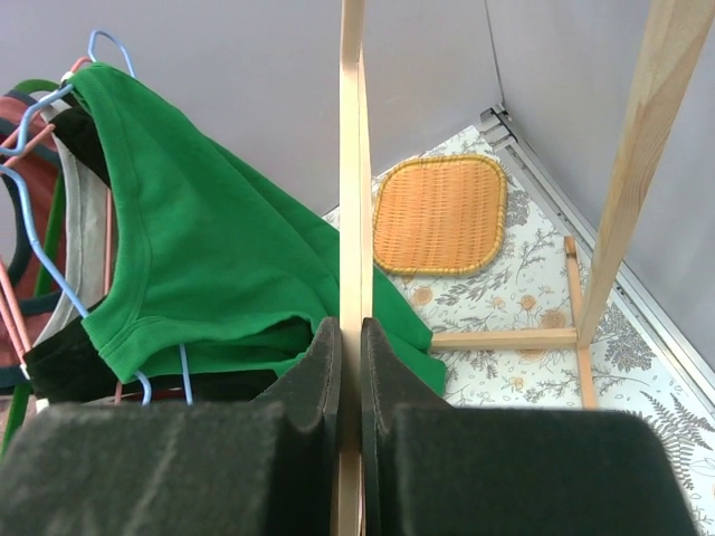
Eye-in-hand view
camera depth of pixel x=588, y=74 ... 16.3 inches.
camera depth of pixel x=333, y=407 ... 3.1 inches.
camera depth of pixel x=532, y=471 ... 1.2 inches.
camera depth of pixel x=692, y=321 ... 18.2 inches.
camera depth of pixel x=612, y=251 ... 11.0 inches.
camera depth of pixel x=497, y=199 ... 24.9 inches.
